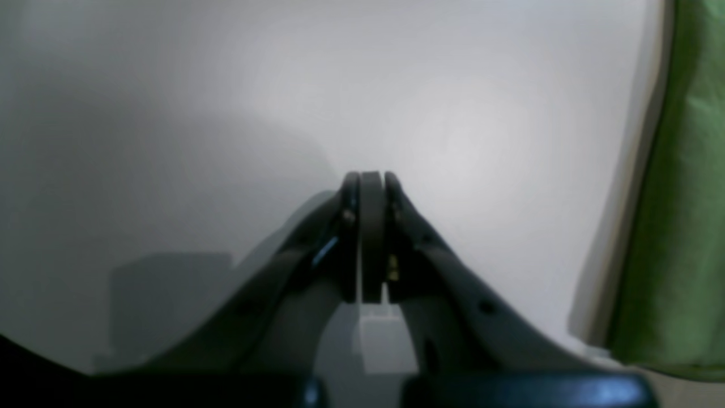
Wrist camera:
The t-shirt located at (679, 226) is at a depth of 15cm.
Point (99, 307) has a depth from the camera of 12cm.
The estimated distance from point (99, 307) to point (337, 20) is 16cm.
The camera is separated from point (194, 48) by 13cm.
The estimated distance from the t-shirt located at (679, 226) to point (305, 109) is 19cm.
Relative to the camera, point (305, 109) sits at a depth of 13cm.
